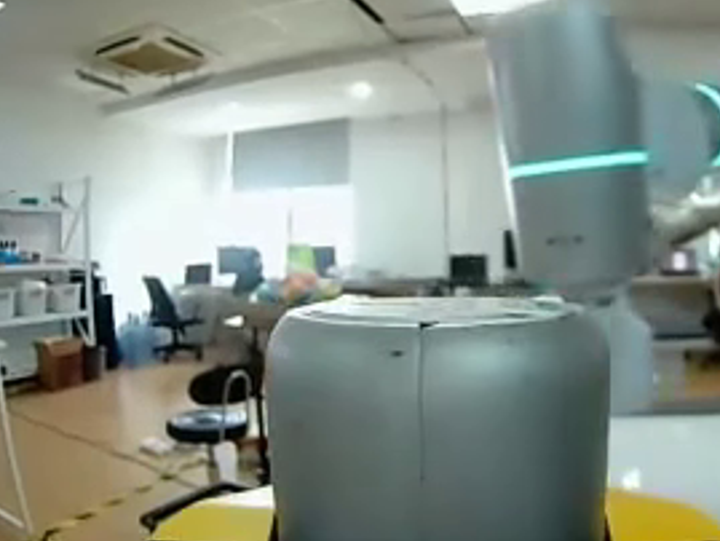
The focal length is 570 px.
(1) Estimate the distance that separates the surface at <405, 111> and the surface at <335, 403>. Give it in centimeters. Reply in plain English.
Solution: Approximately 527 cm.
(2) The surface at <12, 1> and the surface at <405, 111>: how much farther off is the second one in centimeters? Reply in plain English.
Solution: About 233 cm.
(3) Estimate the distance from the camera to the surface at <204, 365>. Give it in centimeters. Reply in plain English.
Solution: That's 488 cm.
(4) Checking: how far is the surface at <574, 536> from my camera right now in centimeters? Reply in plain English.
Solution: It's 7 cm away.
(5) Give the 3D distance separating the surface at <550, 381> and the surface at <12, 1>. Give it in centimeters. Reply in plain English.
Solution: Just about 391 cm.
(6) Could you estimate how far the surface at <335, 403> is from the camera in centimeters? Reply in plain English.
Solution: It's 7 cm away.
